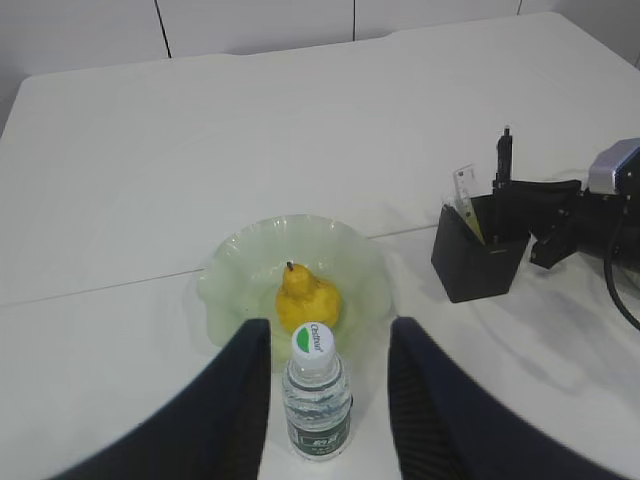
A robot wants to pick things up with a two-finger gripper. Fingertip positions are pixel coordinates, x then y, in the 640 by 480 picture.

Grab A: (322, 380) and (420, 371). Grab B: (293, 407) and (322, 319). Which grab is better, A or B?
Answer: B

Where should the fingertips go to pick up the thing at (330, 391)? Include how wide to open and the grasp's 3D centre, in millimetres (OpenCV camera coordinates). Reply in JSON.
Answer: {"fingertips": [[274, 346], [354, 387]], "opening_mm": 71, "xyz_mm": [-6, 108, 375]}

